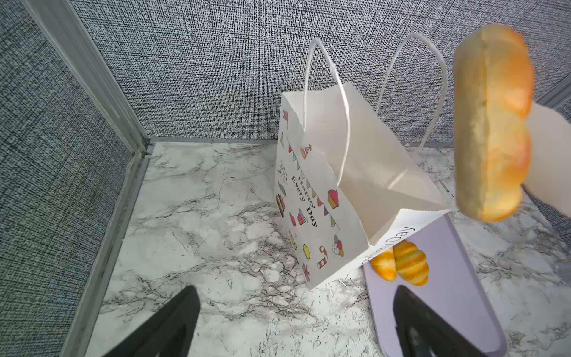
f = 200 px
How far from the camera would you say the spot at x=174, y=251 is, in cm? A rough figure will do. 40 cm
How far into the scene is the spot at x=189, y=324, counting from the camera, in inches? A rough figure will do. 3 in
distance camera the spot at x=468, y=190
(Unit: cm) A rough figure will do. 11 cm
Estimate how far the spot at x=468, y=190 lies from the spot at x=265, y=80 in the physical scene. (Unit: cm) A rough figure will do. 47 cm
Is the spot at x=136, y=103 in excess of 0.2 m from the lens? yes
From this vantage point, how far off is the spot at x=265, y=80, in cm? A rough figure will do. 48 cm
